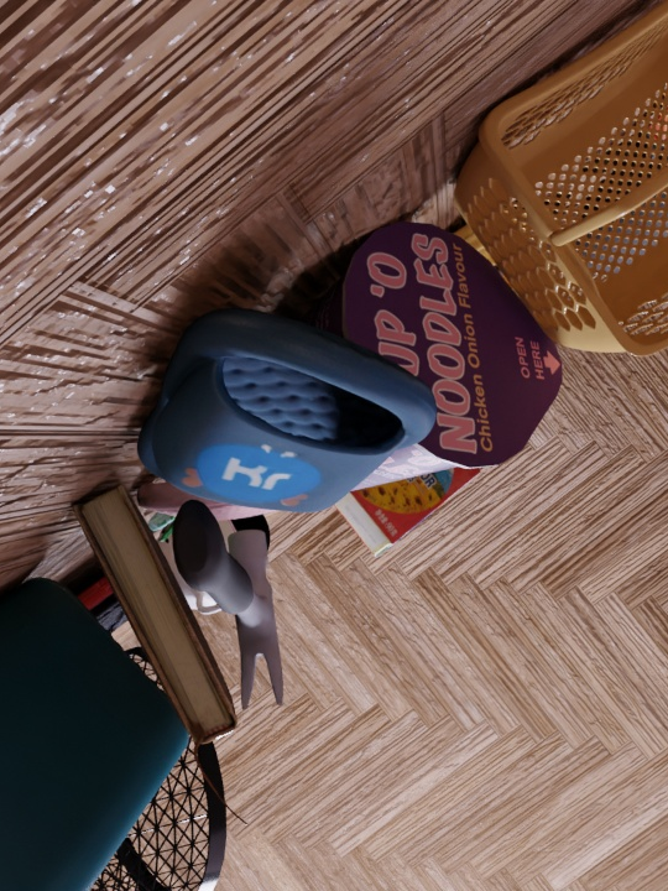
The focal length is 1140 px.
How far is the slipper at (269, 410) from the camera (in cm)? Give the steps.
Opposite edges: (146, 419), (436, 419)
Actual span parallel to the image plane ≈ 12.2 cm
Span in pixels = 436 - 146 = 290 px
Distance = focal length * actual span / span in pixels = 1140 * 12.2 / 290 = 48.0 cm
